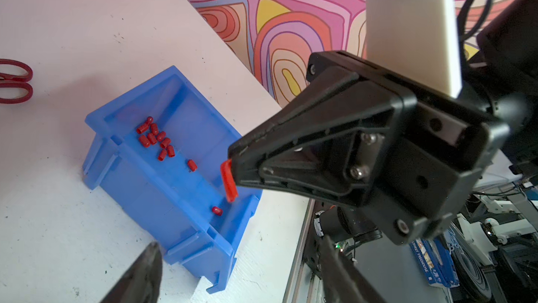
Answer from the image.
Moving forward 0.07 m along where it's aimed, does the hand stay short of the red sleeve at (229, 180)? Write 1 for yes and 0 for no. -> 0
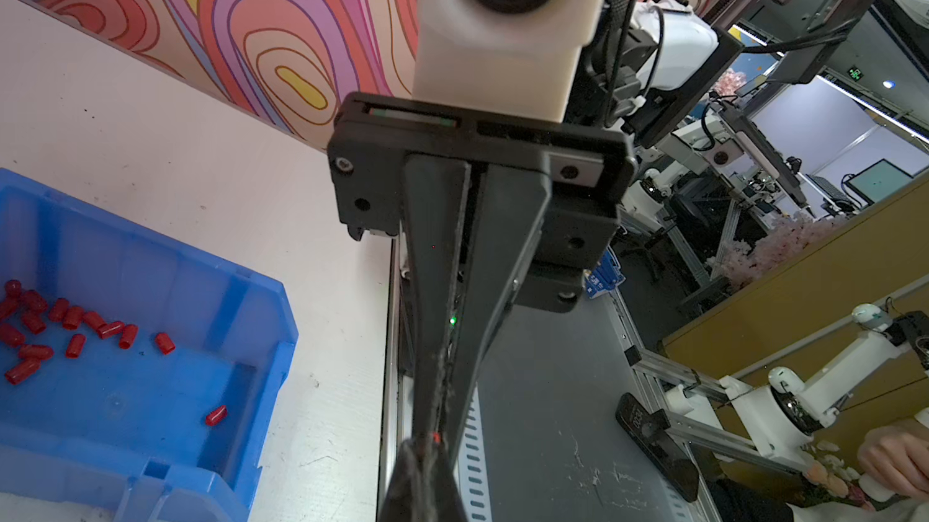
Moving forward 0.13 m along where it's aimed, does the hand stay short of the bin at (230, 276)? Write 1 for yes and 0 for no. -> 1
